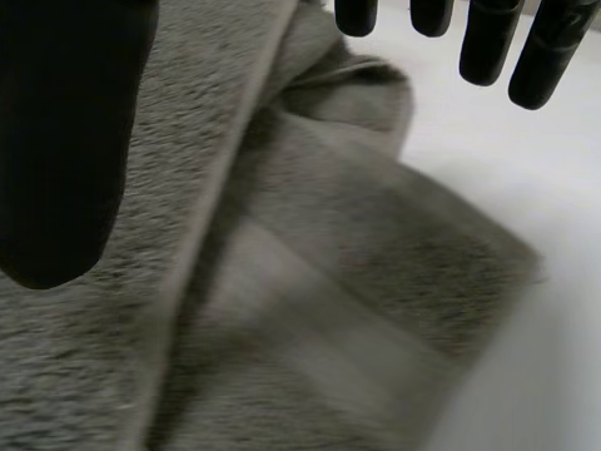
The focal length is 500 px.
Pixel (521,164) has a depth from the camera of 29.3 cm.
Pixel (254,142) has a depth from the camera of 22.8 cm.
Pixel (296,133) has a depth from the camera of 23.1 cm.
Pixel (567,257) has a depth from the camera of 23.7 cm.
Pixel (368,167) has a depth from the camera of 21.5 cm.
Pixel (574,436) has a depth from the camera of 17.9 cm.
